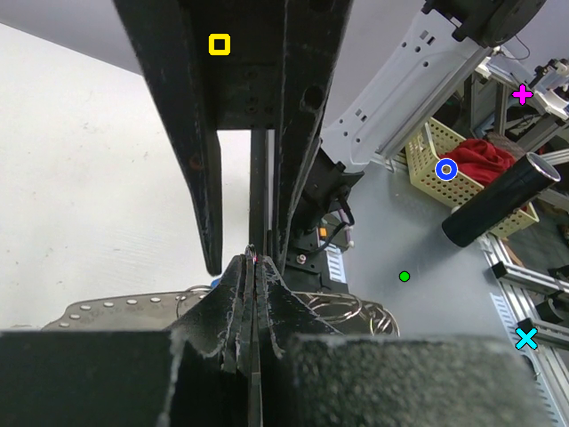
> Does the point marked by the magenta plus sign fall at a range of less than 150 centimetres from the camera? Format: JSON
{"value": false}
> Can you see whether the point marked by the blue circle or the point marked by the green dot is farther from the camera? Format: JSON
{"value": "point marked by the blue circle"}
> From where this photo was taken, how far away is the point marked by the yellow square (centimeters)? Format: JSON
{"value_cm": 14.2}
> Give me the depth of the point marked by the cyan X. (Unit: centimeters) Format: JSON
{"value_cm": 71.0}
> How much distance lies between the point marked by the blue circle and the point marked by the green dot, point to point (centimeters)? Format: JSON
{"value_cm": 29.5}
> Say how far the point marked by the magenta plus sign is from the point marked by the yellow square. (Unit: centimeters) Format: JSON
{"value_cm": 250.3}
